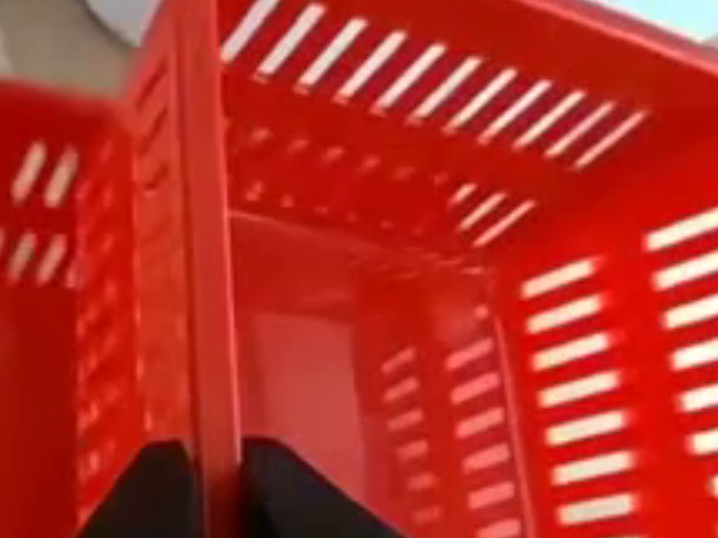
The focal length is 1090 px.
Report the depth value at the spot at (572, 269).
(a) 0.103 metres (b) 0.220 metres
(b) 0.220 metres
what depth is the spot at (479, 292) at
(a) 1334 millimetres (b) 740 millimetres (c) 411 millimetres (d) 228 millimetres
(d) 228 millimetres
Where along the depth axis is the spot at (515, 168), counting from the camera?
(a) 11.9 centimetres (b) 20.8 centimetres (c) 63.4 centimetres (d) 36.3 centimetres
(b) 20.8 centimetres
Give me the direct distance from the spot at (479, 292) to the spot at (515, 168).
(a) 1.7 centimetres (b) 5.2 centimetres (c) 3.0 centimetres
(c) 3.0 centimetres
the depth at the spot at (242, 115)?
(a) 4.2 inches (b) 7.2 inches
(b) 7.2 inches
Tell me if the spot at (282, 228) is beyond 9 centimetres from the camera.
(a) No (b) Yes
(b) Yes
